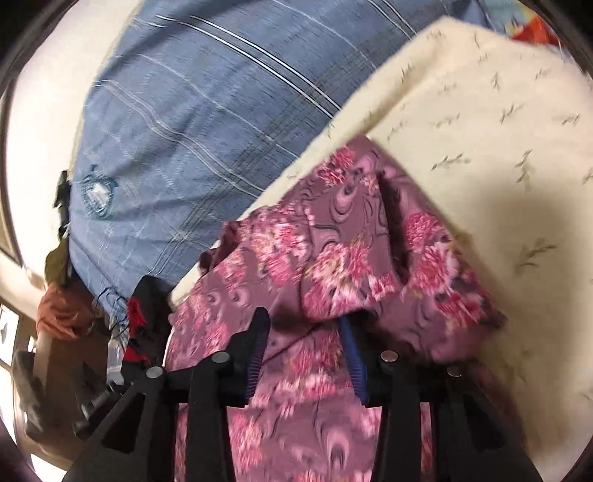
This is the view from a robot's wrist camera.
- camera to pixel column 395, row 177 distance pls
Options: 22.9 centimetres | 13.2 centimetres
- 13.2 centimetres
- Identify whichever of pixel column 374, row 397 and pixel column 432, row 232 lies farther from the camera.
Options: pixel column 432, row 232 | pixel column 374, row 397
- pixel column 432, row 232
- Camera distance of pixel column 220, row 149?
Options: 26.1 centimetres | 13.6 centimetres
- 26.1 centimetres
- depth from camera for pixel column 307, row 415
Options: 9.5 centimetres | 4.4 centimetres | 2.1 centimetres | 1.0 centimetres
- 9.5 centimetres
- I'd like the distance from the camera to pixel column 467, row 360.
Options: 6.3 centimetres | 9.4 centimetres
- 6.3 centimetres
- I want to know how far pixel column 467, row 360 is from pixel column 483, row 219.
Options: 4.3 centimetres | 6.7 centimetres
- 6.7 centimetres
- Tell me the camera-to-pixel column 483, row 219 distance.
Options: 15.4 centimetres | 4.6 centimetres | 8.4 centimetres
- 8.4 centimetres
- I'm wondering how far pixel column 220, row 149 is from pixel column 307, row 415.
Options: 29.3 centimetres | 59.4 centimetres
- 29.3 centimetres
